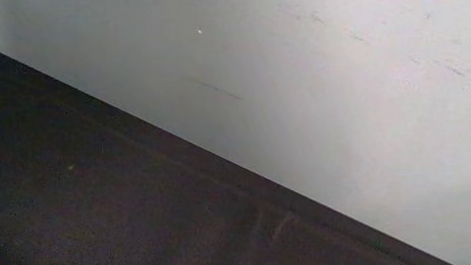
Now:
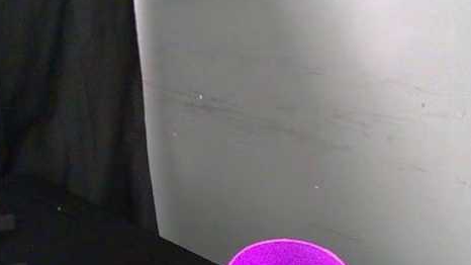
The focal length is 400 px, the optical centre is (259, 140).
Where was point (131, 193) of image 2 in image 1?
out of view
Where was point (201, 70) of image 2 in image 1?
out of view
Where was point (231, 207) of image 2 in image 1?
[93, 51]
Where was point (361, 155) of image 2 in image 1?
out of view
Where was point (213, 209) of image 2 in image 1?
[69, 52]
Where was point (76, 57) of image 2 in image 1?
out of view
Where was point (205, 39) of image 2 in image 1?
out of view
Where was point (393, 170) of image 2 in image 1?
[289, 18]
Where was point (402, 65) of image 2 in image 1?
out of view
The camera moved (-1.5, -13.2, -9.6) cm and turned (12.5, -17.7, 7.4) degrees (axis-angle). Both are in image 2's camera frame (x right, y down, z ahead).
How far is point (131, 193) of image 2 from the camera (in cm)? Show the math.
Match in image 1: out of view, so can't triangulate
Estimated depth ≈ 99.0 cm
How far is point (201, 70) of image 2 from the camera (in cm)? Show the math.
Match in image 1: out of view, so can't triangulate
Estimated depth ≈ 92.9 cm
